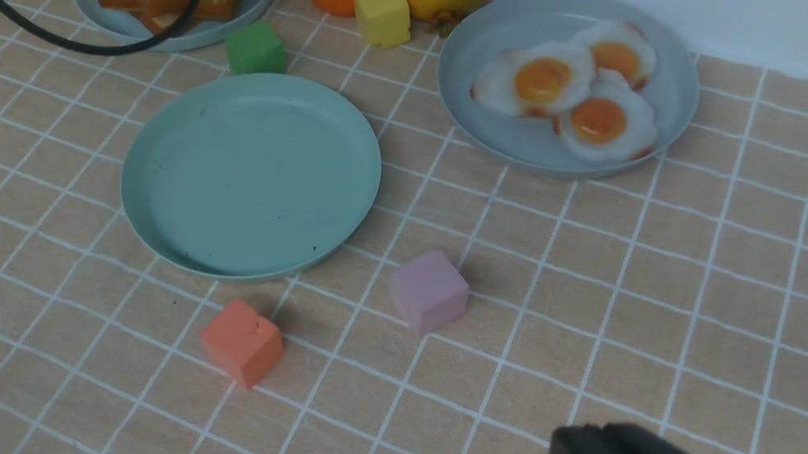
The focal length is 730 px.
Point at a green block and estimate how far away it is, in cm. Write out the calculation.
Pixel: (252, 43)
Opposite edges: (228, 54), (283, 45)
Size in the image = √((283 - 228)² + (54 - 45)²) = 56 px
Actual size ≈ 4.4 cm
Depth = focal length × actual size / size in the image = 730 × 4.4 / 56 = 57.4 cm
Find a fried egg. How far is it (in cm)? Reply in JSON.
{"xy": [533, 82], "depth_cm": 54.8}
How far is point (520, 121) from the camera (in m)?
0.549
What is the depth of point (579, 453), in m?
0.099
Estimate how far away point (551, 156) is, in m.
0.529
